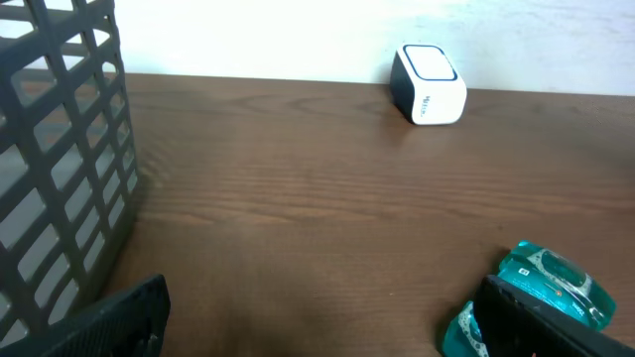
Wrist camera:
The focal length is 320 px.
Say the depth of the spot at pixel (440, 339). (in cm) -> 23.5 cm
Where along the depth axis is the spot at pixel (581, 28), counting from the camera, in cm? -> 58.1 cm
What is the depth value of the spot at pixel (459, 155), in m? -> 0.435 m
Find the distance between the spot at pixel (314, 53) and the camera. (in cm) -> 55.3 cm
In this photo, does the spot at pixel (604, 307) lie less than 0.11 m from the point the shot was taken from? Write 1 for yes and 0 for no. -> 0
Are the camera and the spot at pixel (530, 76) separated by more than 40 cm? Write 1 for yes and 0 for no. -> 1
